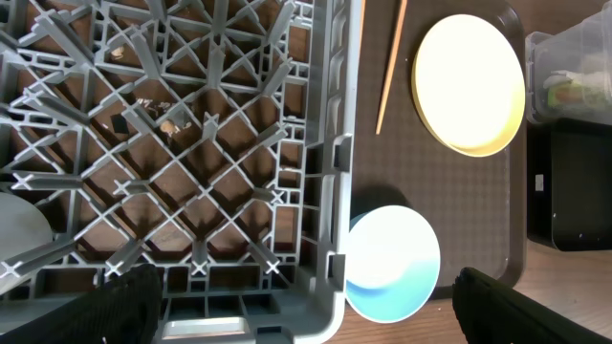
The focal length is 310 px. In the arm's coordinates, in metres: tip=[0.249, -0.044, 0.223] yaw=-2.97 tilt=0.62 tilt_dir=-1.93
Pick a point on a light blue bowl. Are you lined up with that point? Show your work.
Light blue bowl: at (385, 304)
Going straight down, the gripper lands at: (229, 222)
Error right in the image ≈ 0.165 m
Error up in the image ≈ -0.090 m
Image right, in the arm's axes = (cos(yaw), sin(yaw)) = (cos(-2.97), sin(-2.97)) = (-0.985, -0.171)
Image up, in the arm's axes = (-sin(yaw), cos(yaw)) = (0.171, -0.985)
Move = error right × image right + error up × image up = 0.165 × (-0.985, -0.171) + (-0.090) × (0.171, -0.985) = (-0.178, 0.060) m
Goal = tip + move = (0.249, -0.044) + (-0.178, 0.060) = (0.071, 0.016) m
Distance to move = √((-0.178)² + 0.060²) = 0.188 m
Lined up (within 0.02 m)? 0.188 ≥ 0.02, so no
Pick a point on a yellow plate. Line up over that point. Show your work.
Yellow plate: at (469, 84)
Going straight down, the gripper lands at: (229, 222)
Error right in the image ≈ 0.310 m
Error up in the image ≈ 0.178 m
Image right, in the arm's axes = (cos(yaw), sin(yaw)) = (cos(-2.97), sin(-2.97)) = (-0.985, -0.171)
Image up, in the arm's axes = (-sin(yaw), cos(yaw)) = (0.171, -0.985)
Move = error right × image right + error up × image up = 0.310 × (-0.985, -0.171) + 0.178 × (0.171, -0.985) = (-0.275, -0.228) m
Goal = tip + move = (0.249, -0.044) + (-0.275, -0.228) = (-0.026, -0.272) m
Distance to move = √((-0.275)² + (-0.228)²) = 0.357 m
Lined up before the move (within 0.02 m)? 0.357 ≥ 0.02, so no
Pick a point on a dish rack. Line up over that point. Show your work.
Dish rack: at (124, 70)
Going straight down, the gripper lands at: (229, 222)
Error right in the image ≈ -0.095 m
Error up in the image ≈ 0.136 m
Image right, in the arm's axes = (cos(yaw), sin(yaw)) = (cos(-2.97), sin(-2.97)) = (-0.985, -0.171)
Image up, in the arm's axes = (-sin(yaw), cos(yaw)) = (0.171, -0.985)
Move = error right × image right + error up × image up = -0.095 × (-0.985, -0.171) + 0.136 × (0.171, -0.985) = (0.117, -0.118) m
Goal = tip + move = (0.249, -0.044) + (0.117, -0.118) = (0.366, -0.162) m
Distance to move = √(0.117² + (-0.118)²) = 0.166 m
Lined up before the move (within 0.02 m)? 0.166 ≥ 0.02, so no
